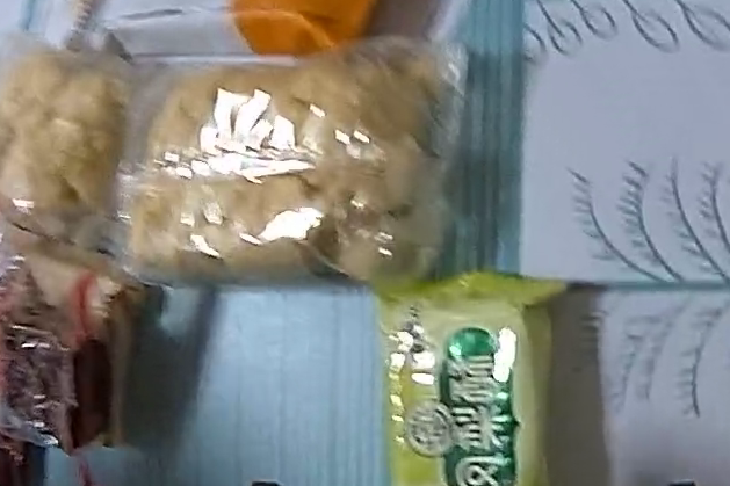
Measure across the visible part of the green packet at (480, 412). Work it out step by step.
Actual size ≈ 4.0 cm
Endpoints: (386, 419), (548, 408)
Size in the image = √((548 − 386)² + (419 − 408)²) = 162 px
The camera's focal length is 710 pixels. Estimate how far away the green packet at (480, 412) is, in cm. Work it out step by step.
Distance from the camera = focal length × actual size ÷ size in the image = 710 × 4.0 ÷ 162 = 17.5 cm
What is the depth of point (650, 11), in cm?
17.1
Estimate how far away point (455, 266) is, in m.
0.184
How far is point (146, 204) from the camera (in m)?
0.188
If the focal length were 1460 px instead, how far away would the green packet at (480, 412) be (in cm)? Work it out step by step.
Distance from the camera = focal length × actual size ÷ size in the image = 1460 × 4.0 ÷ 162 = 36.0 cm
